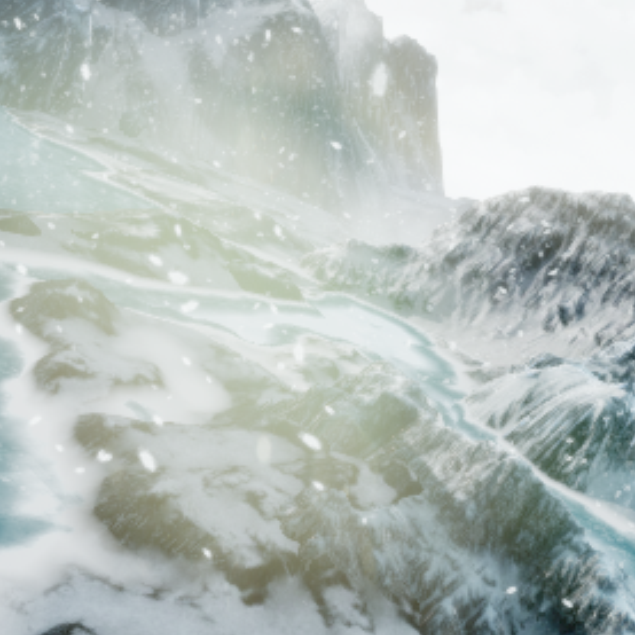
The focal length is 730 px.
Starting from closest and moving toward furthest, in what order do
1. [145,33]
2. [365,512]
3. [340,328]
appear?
[365,512], [340,328], [145,33]

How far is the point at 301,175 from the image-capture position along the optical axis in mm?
39571

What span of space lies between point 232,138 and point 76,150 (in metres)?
13.2

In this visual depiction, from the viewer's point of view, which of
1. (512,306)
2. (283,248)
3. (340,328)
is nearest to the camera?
(340,328)

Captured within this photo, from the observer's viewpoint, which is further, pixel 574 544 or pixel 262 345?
pixel 262 345

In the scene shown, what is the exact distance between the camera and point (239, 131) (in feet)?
124

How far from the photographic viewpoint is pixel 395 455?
24.2 ft

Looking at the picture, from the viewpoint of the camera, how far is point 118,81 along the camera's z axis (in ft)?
115

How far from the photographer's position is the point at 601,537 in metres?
10.4

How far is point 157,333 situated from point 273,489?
4362 millimetres

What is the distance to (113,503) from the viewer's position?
19.4 feet

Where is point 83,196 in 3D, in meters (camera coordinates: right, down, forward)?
(-5.99, -3.22, 18.98)

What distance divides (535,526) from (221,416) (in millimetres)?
3389

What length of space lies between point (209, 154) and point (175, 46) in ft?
24.3

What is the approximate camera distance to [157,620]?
504 cm

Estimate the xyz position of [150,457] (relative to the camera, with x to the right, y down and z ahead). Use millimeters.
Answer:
(-1382, 1088, 6638)

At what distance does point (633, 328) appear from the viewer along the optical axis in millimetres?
17980

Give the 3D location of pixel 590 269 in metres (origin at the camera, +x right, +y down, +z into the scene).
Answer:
(7.34, -1.36, 19.50)

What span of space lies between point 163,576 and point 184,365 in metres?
4.28

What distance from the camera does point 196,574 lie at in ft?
18.2

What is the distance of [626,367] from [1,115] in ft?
76.6

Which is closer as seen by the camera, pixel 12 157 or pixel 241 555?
pixel 241 555
